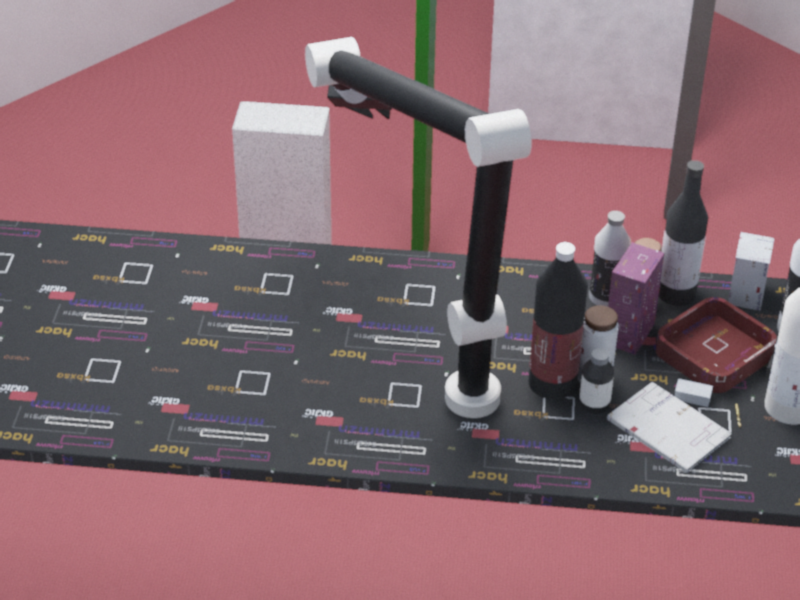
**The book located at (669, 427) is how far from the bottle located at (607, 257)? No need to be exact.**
1 ft

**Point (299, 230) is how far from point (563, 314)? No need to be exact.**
5 ft

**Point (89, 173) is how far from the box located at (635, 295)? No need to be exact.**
8 ft

